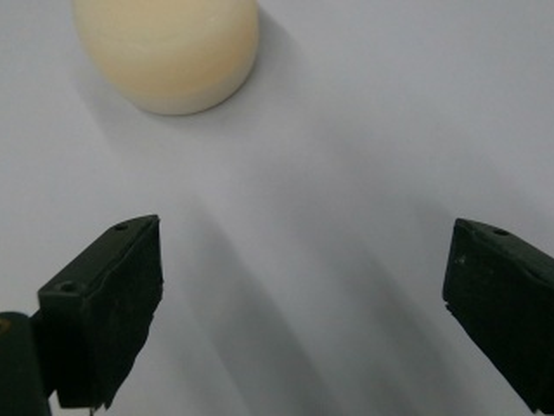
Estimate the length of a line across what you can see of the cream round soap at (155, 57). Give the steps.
Real size ≈ 5.7 cm
Edge pixels: (90, 57), (253, 57)
Size in pixels = 253 - 90 = 163 px
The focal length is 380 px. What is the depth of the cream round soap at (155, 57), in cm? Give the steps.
Distance = focal length · real size / size in pixels = 380 · 5.7 / 163 = 13.3 cm
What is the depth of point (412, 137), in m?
0.14
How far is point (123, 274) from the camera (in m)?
0.07
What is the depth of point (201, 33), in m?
0.12
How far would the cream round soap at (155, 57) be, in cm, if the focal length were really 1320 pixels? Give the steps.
Distance = focal length · real size / size in pixels = 1320 · 5.7 / 163 = 46.2 cm
